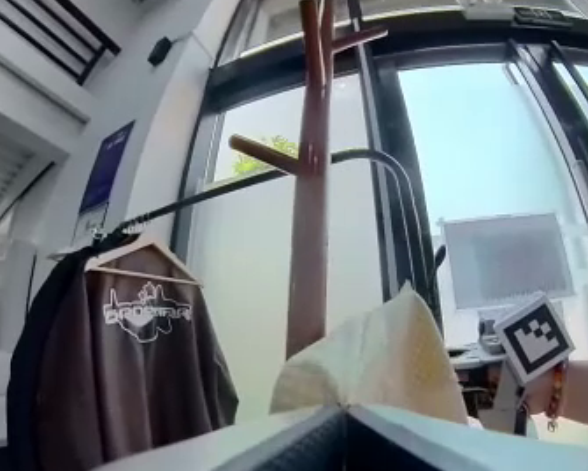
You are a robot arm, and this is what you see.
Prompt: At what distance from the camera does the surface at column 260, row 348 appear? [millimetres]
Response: about 974 millimetres

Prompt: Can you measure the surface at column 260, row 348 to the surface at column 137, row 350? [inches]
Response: about 18.6 inches

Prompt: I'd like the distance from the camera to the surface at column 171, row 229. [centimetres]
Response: about 122.7 centimetres

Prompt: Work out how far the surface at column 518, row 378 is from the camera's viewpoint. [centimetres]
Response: about 17.9 centimetres

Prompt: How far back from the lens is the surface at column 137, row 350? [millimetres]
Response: about 625 millimetres

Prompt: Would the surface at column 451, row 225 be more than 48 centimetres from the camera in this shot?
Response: yep

